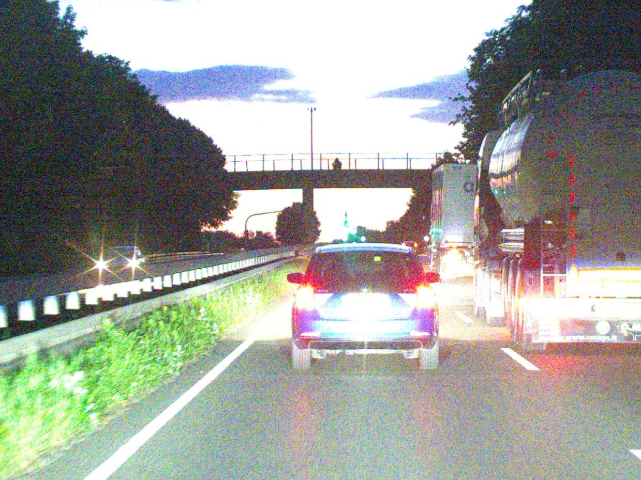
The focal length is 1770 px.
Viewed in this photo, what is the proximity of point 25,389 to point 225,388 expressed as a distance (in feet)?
18.8

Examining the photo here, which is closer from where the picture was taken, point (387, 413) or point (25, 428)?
point (25, 428)

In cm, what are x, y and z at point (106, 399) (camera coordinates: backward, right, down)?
(-1406, -169, 126)

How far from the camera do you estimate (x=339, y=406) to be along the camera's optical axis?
1585cm

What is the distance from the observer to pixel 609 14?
195 feet

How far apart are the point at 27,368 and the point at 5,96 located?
46.6 meters

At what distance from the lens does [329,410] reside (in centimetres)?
1558

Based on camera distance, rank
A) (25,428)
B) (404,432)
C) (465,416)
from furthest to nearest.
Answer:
(465,416), (404,432), (25,428)

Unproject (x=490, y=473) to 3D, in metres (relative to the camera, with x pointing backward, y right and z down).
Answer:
(-11.42, 1.10, 1.50)

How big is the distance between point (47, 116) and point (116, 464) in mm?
57199

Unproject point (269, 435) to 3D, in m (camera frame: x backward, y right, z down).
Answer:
(-13.57, -0.39, 1.49)

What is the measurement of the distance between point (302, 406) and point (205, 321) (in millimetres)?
7423

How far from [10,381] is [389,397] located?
18.5ft

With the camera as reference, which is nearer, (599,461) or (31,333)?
(599,461)

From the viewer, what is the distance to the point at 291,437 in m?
13.4

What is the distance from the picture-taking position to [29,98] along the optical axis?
65.7 metres

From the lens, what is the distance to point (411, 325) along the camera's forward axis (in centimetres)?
1863

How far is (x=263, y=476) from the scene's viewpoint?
37.2ft

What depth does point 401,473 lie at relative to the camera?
11389 millimetres

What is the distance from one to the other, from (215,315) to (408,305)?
20.2ft

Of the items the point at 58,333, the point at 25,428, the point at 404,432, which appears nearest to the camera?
the point at 25,428

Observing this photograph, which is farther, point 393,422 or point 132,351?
point 132,351

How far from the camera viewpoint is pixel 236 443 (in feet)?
42.6
